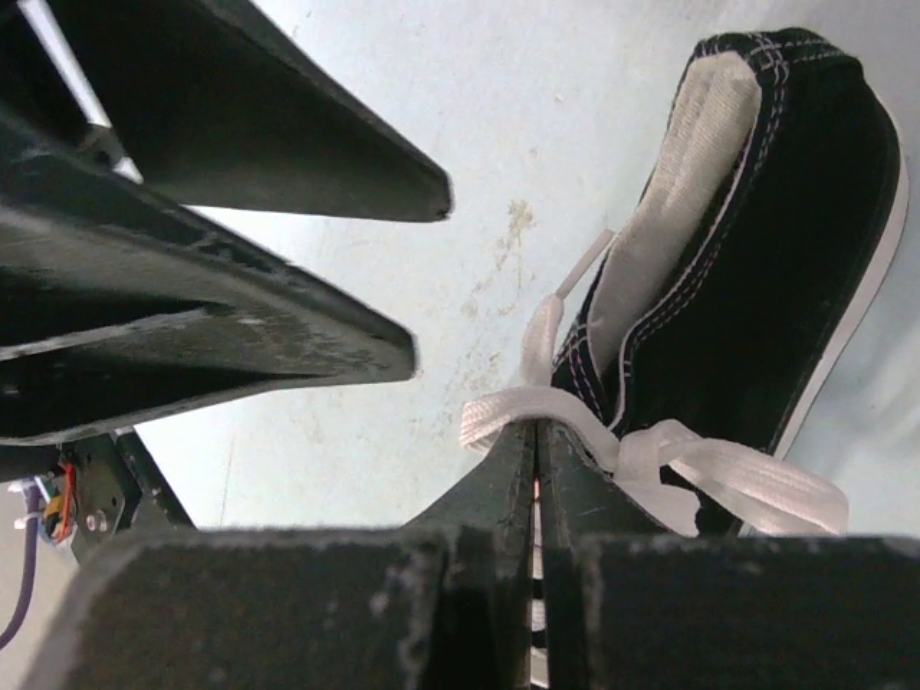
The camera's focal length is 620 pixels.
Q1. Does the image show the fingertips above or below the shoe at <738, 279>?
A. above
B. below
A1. B

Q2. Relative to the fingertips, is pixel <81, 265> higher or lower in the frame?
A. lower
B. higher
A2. B

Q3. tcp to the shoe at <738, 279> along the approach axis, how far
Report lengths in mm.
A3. 19 mm.

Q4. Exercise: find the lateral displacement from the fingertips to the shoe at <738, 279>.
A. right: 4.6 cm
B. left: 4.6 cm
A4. A

